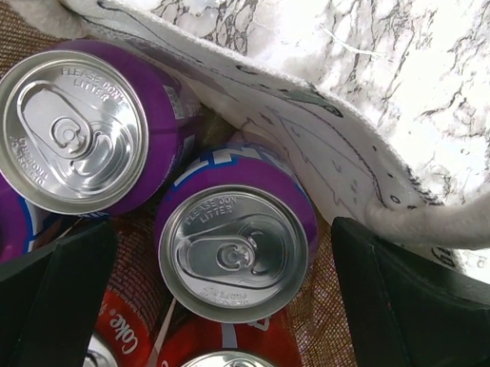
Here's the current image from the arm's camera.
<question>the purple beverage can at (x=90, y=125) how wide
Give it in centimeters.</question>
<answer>About 6.2 cm, judging by the image.</answer>
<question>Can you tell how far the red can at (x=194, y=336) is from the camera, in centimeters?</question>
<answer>15.2 cm, roughly.</answer>
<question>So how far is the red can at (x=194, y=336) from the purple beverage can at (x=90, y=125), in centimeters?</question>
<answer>About 9.2 cm apart.</answer>
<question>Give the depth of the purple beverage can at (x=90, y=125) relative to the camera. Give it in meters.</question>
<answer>That's 0.124 m.</answer>
